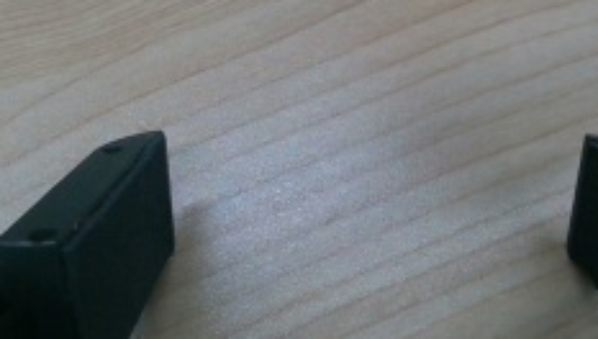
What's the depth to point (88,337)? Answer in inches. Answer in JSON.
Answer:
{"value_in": 2.7}
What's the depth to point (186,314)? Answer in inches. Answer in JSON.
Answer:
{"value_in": 4.0}
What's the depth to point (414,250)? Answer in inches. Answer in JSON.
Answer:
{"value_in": 4.1}
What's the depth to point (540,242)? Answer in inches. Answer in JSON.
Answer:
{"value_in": 4.1}
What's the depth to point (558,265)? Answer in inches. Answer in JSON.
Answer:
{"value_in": 4.0}
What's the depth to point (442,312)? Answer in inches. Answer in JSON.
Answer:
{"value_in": 3.9}
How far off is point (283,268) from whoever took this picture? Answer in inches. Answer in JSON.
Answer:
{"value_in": 4.1}
